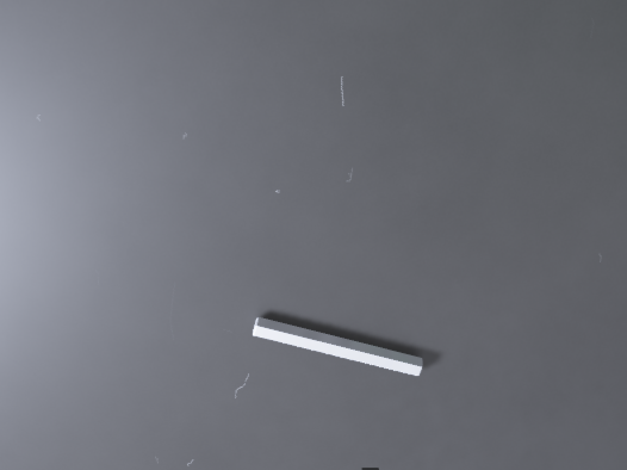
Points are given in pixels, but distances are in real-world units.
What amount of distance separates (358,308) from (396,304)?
1.4 centimetres

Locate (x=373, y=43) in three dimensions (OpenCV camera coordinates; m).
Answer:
(0.019, -0.061, 0.211)

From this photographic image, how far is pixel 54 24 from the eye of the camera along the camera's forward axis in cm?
20.6

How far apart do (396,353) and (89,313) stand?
113 mm

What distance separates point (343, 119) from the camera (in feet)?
0.717

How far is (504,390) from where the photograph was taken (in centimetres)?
25.5

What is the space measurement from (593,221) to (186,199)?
14.2 centimetres

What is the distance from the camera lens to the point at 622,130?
0.222 m

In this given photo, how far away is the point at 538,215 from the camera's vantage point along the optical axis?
23.2 cm

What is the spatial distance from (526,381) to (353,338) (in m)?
0.070

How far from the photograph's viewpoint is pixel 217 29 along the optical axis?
0.208 m

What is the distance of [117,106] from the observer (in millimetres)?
215

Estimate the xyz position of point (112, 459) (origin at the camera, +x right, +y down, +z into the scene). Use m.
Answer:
(-0.079, 0.089, 0.261)

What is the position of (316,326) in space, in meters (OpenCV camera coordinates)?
(0.001, 0.034, 0.244)

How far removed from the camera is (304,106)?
0.217 m

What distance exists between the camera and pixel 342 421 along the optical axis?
258 mm
